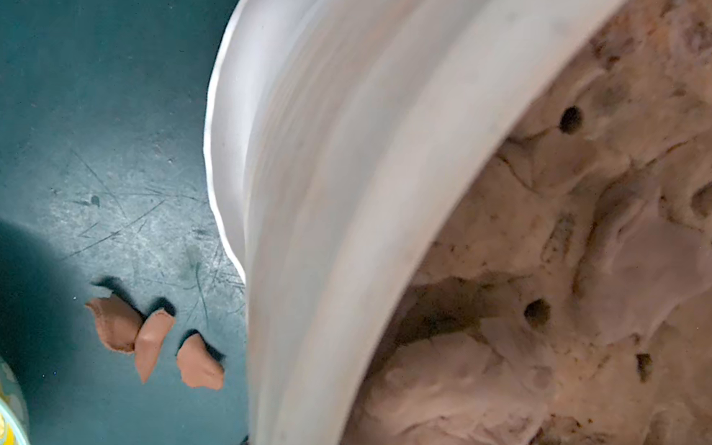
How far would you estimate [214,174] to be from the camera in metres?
0.20

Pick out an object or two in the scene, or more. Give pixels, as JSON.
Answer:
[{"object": "cream-white ribbed ceramic pot", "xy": [358, 123]}]

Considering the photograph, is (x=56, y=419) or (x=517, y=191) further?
(x=56, y=419)

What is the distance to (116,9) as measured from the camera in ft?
0.60

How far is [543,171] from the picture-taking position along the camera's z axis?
0.12 m

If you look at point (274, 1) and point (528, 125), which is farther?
point (274, 1)

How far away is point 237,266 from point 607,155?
0.505ft

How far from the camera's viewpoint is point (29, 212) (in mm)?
203

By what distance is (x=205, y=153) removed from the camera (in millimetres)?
200

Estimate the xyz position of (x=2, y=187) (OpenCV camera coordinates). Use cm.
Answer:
(-15.7, -1.4, 19.6)

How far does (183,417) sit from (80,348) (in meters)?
0.07

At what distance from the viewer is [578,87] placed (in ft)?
0.39

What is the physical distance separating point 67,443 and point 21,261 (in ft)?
0.36

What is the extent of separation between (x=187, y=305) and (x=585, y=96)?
194 millimetres

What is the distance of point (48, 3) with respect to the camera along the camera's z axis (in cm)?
17.6

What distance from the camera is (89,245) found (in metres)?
0.21

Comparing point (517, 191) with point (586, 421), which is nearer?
point (517, 191)

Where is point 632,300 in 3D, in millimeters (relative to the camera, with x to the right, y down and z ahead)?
(71, 19, 137)
